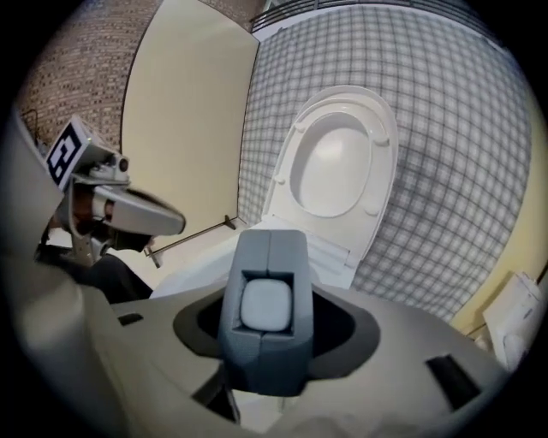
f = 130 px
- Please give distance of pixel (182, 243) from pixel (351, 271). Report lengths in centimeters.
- 110.5cm.
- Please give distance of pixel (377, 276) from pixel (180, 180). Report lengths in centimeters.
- 136.8cm.
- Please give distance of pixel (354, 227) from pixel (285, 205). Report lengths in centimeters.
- 23.4cm.
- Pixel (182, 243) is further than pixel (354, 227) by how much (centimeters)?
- 55.5cm.
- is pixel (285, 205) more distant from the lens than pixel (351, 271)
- Yes.
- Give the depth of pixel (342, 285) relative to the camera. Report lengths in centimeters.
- 28.8cm.
